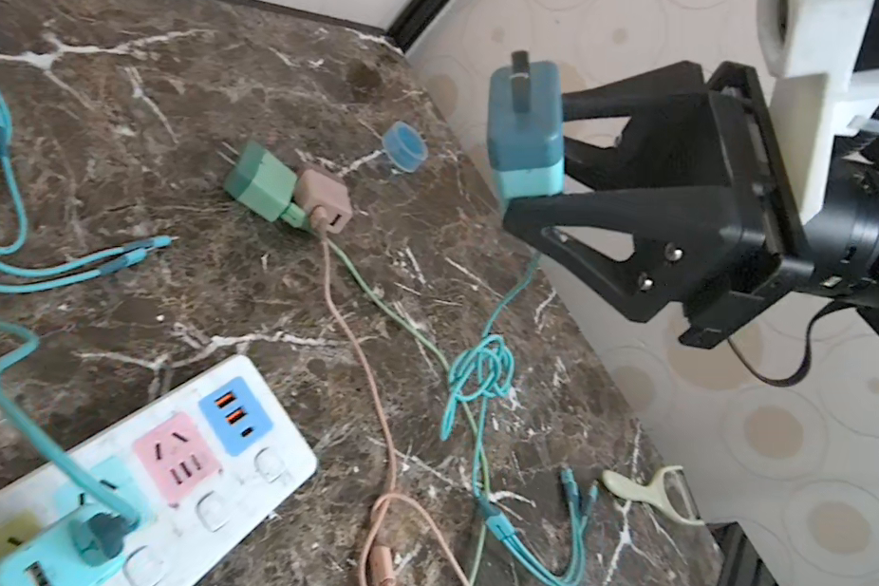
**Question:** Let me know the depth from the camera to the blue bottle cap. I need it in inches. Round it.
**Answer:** 26

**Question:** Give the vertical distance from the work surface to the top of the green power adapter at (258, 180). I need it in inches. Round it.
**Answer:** 1

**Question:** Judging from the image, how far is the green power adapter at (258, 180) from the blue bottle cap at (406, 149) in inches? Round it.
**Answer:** 9

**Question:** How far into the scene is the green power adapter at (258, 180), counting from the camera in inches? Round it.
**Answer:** 18

